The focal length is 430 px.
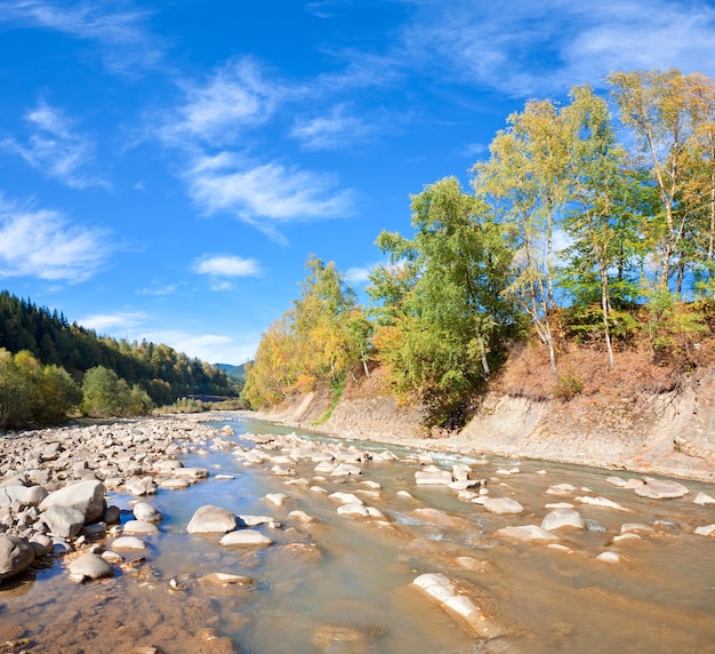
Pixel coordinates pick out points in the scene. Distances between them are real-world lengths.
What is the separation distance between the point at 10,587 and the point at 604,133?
2513 cm

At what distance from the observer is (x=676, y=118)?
750 inches

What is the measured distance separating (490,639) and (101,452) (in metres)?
19.8

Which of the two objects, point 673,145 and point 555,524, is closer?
point 555,524

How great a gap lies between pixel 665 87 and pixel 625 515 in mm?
19346

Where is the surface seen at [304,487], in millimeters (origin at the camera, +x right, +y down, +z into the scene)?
(-1416, 4277, 11578)

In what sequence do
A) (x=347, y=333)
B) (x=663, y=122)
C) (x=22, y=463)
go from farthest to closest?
(x=347, y=333)
(x=663, y=122)
(x=22, y=463)

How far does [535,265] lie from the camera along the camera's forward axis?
21.9m

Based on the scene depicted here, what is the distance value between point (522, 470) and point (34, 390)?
50902 millimetres

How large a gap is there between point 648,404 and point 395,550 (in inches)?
577

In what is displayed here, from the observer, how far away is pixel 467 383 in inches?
1039

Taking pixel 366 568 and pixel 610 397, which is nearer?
pixel 366 568

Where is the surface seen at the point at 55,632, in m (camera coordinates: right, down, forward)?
(-2.86, 2.89, 4.11)

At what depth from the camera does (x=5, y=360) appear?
45469 millimetres

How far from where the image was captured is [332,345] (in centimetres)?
4125

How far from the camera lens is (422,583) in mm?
5410

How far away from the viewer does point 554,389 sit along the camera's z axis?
68.7 ft

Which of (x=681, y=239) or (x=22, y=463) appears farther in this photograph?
(x=681, y=239)

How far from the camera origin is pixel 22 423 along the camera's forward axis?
44219mm

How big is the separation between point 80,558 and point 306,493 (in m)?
5.77

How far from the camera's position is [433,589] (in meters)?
5.22

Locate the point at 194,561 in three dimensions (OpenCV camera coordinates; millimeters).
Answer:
(-2302, 3320, 6145)

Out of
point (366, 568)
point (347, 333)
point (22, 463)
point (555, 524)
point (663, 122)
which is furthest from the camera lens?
point (347, 333)
